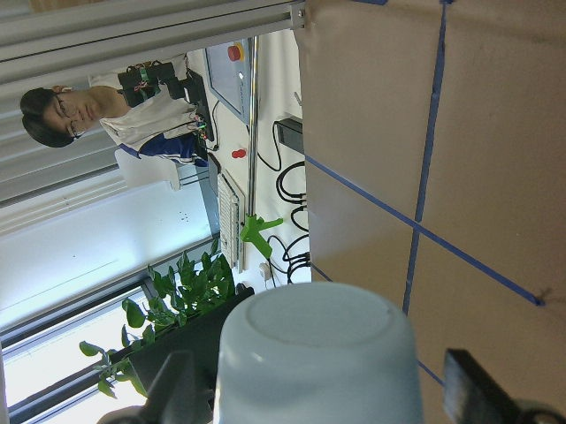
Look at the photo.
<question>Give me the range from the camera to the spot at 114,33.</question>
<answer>Approximately 41.3 cm.</answer>
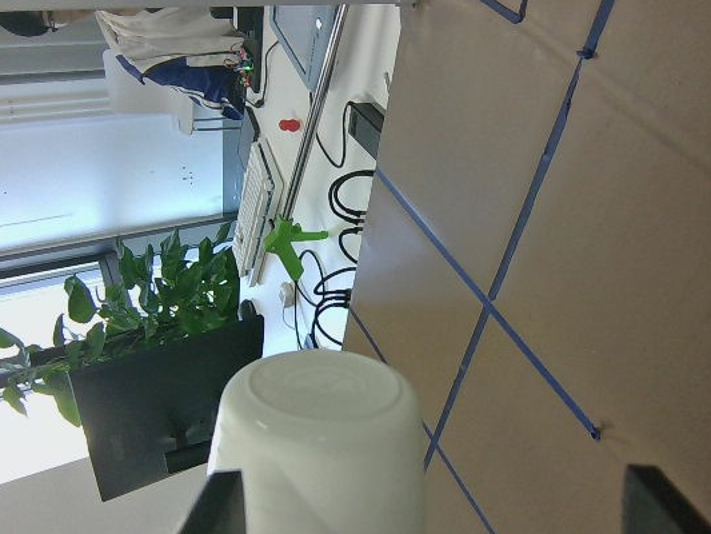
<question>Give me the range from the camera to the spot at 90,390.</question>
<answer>Approximately 100.8 cm.</answer>
